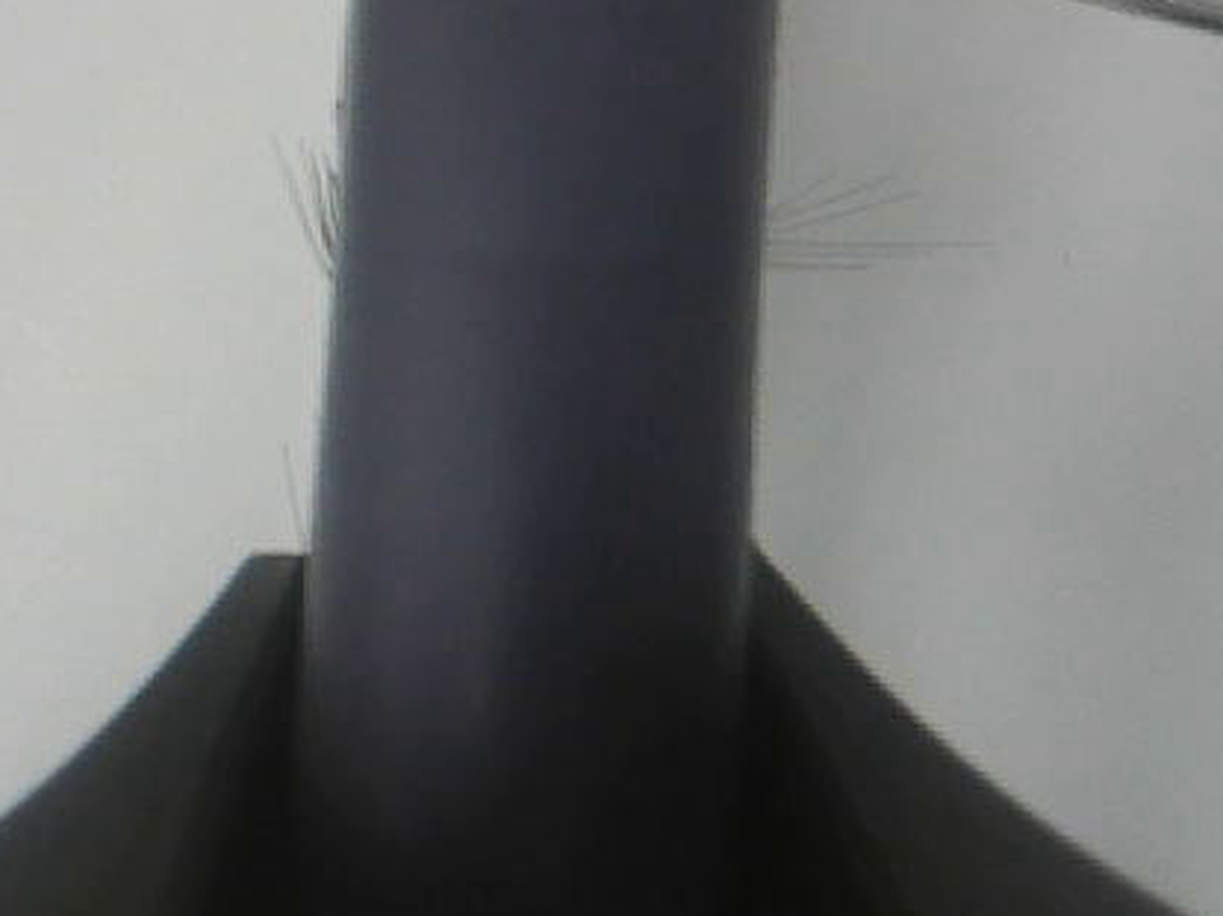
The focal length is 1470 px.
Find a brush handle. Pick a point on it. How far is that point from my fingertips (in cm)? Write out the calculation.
Where the fingertips would meet: at (492, 652), depth ≈ 12.0 cm
Brush handle: at (549, 204), depth ≈ 9.2 cm
Forward = object depth - fingertip depth = 9.2 - 12.0 = -2.8 cm
Right of the fingertips ≈ 0.4 cm
Down from the fingertips ≈ -3.5 cm
Total distance = √(forward² + right² + down²) = √((-2.8)² + 0.4² + (-3.5)²) = 4.5 cm
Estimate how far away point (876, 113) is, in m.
0.331
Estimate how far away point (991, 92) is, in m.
0.333
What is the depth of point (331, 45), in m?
0.324
